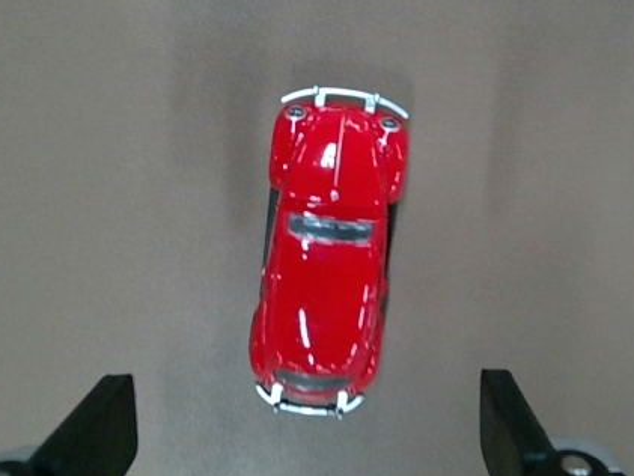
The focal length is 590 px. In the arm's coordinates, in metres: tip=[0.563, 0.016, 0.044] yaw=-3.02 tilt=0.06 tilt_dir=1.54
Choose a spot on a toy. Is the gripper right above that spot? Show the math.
Toy: pixel (338, 149)
Going straight down, the gripper lands at: (316, 348)
Error right in the image ≈ 0.009 m
Error up in the image ≈ 0.062 m
Image right, in the arm's axes = (cos(yaw), sin(yaw)) = (cos(-3.02), sin(-3.02)) = (-0.993, -0.121)
Image up, in the arm's axes = (-sin(yaw), cos(yaw)) = (0.121, -0.993)
Move = error right · image right + error up · image up = 0.009 · (-0.993, -0.121) + 0.062 · (0.121, -0.993) = (-0.001, -0.063) m
Goal = tip + move = (0.563, 0.016) + (-0.001, -0.063) = (0.562, -0.047) m
Length of the move = √((-0.001)² + (-0.063)²) = 0.063 m
Lined up (within 0.02 m)? 0.063 ≥ 0.02, so no
